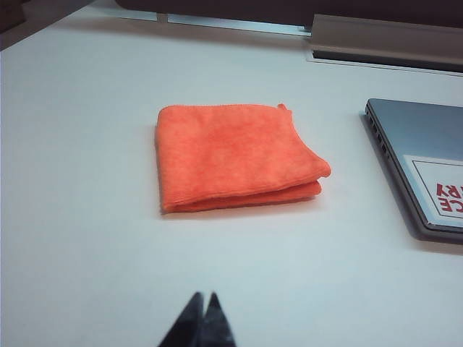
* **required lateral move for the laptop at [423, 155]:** right
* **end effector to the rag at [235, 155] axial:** 22.1 centimeters
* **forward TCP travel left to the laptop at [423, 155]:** 24.3 centimeters
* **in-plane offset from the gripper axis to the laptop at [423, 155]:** 19.7 centimeters to the right; 6.7 centimeters down
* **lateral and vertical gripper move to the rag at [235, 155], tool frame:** 0.5 centimeters to the right; 5.7 centimeters down
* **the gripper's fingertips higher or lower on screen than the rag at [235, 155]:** lower
